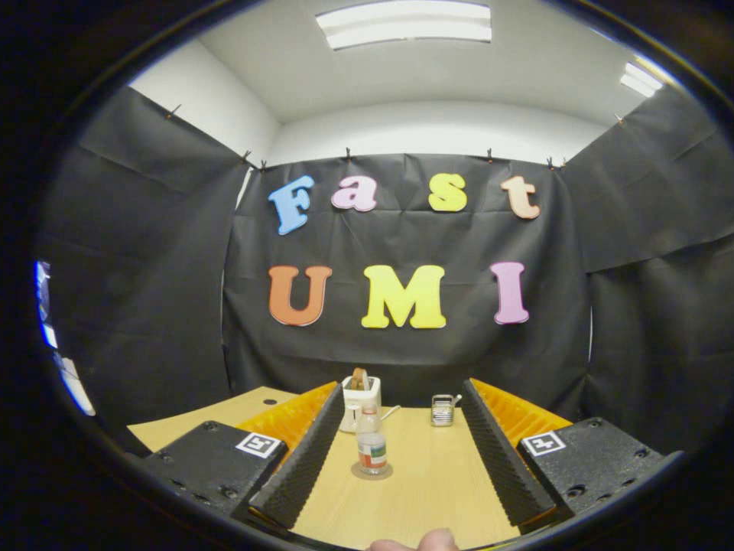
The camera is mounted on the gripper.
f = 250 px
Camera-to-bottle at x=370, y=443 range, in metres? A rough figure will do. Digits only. 0.40
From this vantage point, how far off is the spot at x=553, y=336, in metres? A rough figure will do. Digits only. 0.82
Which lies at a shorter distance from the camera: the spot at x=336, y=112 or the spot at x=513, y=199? spot at x=513, y=199
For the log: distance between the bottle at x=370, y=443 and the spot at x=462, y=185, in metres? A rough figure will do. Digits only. 1.26
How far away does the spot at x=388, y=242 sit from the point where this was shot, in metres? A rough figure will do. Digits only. 1.12
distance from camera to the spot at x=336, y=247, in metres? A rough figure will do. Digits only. 1.17
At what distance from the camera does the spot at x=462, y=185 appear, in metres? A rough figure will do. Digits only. 1.13
